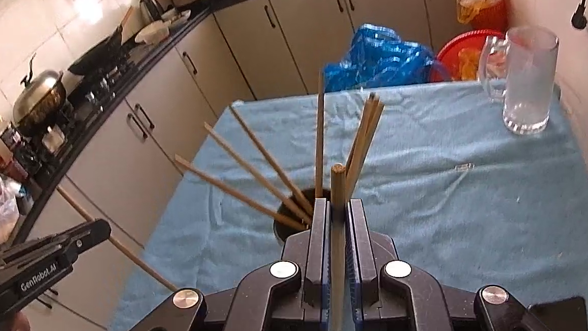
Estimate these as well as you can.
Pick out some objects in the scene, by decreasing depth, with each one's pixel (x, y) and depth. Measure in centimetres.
1. black frying pan: [105, 53]; 107.1 cm
2. blue plastic bag: [377, 57]; 89.1 cm
3. clear glass mug: [531, 52]; 34.0 cm

